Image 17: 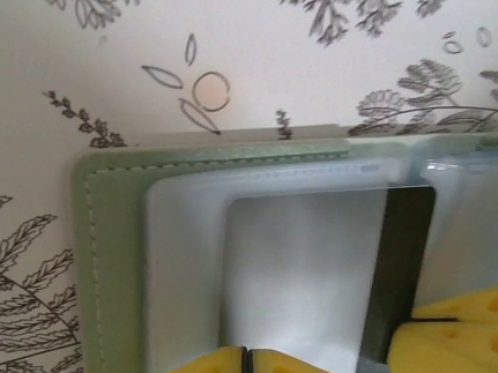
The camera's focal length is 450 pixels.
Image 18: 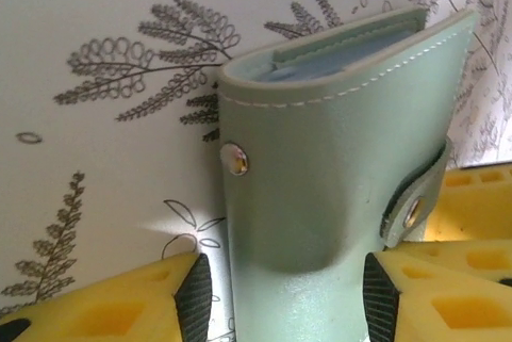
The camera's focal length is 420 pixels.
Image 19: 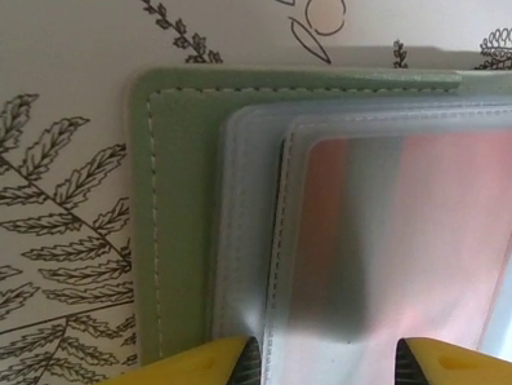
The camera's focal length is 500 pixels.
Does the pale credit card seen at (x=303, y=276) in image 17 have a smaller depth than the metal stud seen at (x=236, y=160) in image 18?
nope

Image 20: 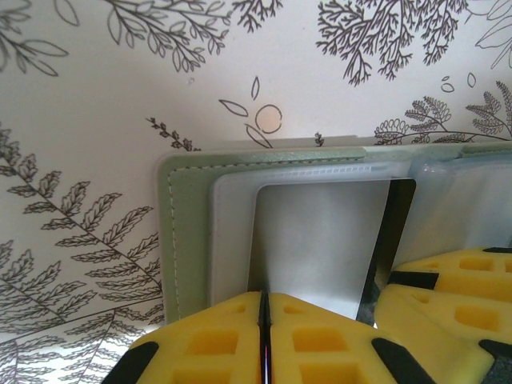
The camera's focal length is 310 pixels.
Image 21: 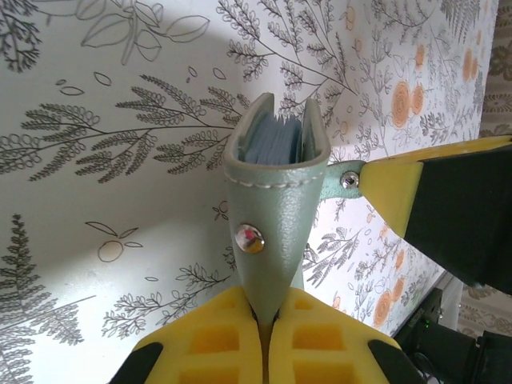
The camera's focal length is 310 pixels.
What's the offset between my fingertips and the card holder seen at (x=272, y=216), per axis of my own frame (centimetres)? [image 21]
right 0.1cm / up 4.1cm / back 1.6cm

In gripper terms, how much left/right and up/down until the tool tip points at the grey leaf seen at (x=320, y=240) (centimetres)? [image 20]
right 1.7cm / up 1.7cm

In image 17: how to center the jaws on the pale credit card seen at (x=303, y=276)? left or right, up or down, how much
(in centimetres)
right 1.3cm / up 1.0cm

